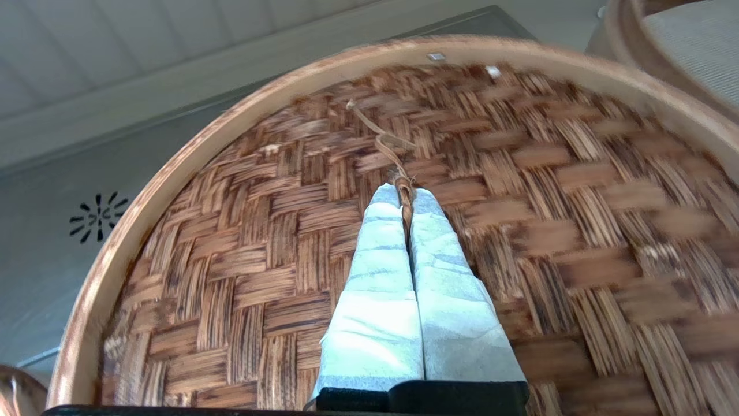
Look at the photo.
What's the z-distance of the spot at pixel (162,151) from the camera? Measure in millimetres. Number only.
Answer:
557
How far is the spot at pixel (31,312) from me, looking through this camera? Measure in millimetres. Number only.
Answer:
444
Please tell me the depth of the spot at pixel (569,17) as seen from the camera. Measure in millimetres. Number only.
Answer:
647
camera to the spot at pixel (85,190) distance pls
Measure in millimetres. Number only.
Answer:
537
